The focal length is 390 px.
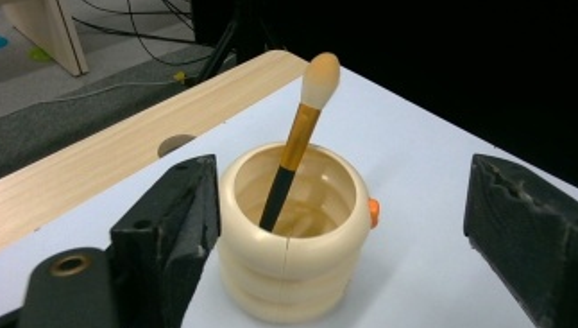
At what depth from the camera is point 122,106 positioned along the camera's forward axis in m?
1.48

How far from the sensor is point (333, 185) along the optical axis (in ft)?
0.90

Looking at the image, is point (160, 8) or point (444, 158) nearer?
point (444, 158)

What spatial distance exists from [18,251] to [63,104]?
133.3cm

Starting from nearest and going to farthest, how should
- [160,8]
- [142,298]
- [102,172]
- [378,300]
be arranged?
[142,298] < [378,300] < [102,172] < [160,8]

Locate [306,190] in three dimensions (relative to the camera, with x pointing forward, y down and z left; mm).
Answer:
(286, 20, -14)

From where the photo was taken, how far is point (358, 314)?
0.969ft

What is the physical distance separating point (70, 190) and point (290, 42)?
1.06 meters

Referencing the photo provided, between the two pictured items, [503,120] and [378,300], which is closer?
[378,300]

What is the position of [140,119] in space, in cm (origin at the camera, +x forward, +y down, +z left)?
(46.3, -5.2, 17.2)

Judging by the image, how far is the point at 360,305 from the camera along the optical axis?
300 millimetres

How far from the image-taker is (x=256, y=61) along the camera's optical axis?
0.57 metres

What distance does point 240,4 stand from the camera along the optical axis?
52.12 inches

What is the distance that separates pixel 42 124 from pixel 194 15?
68.1 centimetres

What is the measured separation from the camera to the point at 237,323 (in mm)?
286

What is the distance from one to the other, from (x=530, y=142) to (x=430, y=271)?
0.73 m

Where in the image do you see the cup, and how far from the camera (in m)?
[292,241], 0.221 m

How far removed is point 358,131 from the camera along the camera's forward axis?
0.44 m
